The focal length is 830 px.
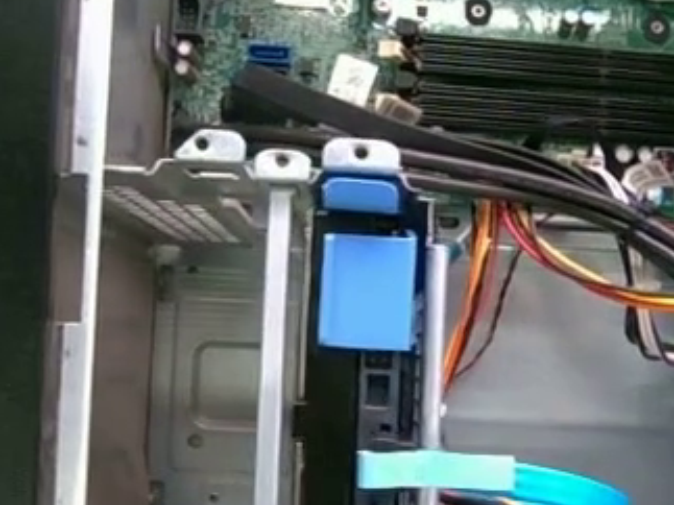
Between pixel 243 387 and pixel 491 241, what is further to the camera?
pixel 243 387

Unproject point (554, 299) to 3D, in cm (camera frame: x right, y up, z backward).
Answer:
(9.4, -2.0, -35.1)

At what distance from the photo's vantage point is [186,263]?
0.352 m

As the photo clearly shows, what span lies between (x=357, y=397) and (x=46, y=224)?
77 millimetres

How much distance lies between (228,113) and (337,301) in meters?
0.145

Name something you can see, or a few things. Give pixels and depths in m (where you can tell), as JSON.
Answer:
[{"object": "light-blue flat cable", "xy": [533, 489]}, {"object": "disk", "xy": [380, 441], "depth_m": 0.193}]

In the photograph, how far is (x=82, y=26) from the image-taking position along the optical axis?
7.47 inches

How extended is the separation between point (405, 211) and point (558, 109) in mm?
155

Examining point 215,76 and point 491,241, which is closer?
point 491,241

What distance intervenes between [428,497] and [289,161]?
87 mm

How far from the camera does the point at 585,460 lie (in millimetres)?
341

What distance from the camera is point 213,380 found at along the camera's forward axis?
34.6 centimetres

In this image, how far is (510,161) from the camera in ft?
0.898

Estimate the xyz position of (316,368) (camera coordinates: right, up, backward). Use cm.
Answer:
(-0.5, -2.7, -19.4)

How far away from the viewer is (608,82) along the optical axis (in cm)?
33.4

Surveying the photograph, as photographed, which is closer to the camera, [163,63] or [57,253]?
[57,253]

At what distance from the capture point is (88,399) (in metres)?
0.182

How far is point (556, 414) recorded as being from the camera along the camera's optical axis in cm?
34.4
